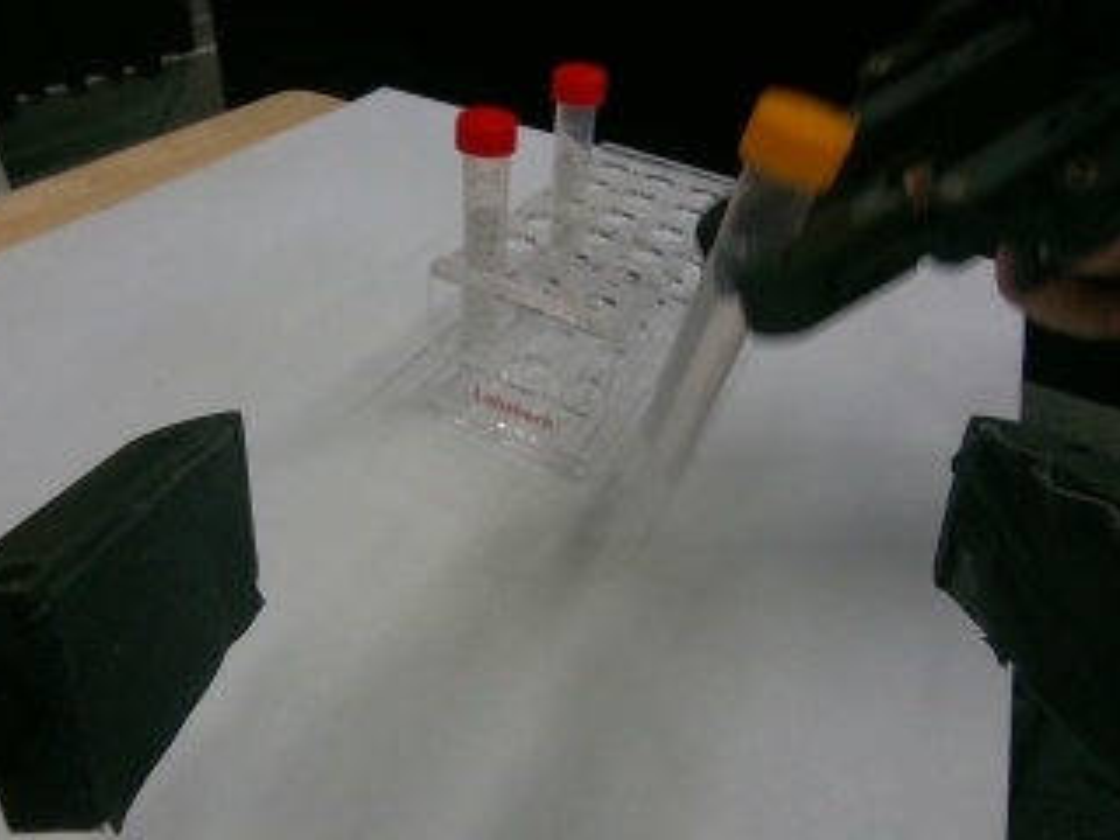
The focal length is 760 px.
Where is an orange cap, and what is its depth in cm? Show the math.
Location: (796, 141)
Opposite edges: (752, 120), (841, 160)
Span in pixels = √((841 - 752)² + (160 - 120)²) = 98 px
Physical span ≈ 2.0 cm
Distance = focal length × physical span / span in pixels = 760 × 2.0 / 98 = 15.5 cm
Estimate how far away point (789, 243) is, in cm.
16.7
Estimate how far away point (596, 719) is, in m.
0.233
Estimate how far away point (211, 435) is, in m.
0.084
